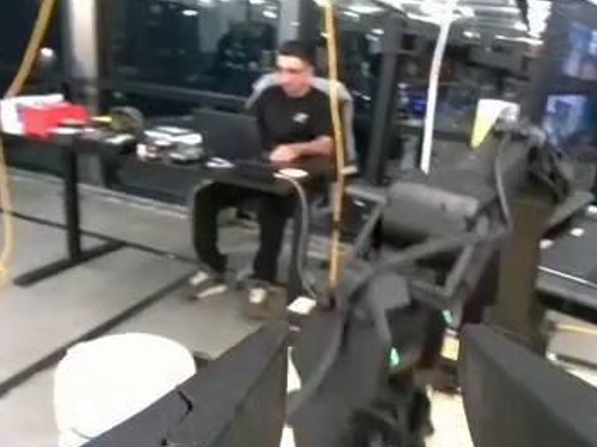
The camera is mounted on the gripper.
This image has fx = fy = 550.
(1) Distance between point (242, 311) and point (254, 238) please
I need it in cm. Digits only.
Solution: 69.8
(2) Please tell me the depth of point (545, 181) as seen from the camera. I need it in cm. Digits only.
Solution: 50.4
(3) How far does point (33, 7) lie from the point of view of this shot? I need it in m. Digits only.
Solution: 3.943
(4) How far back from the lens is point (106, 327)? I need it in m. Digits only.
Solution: 2.447
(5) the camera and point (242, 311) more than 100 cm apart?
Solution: yes
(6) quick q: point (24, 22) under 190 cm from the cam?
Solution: no
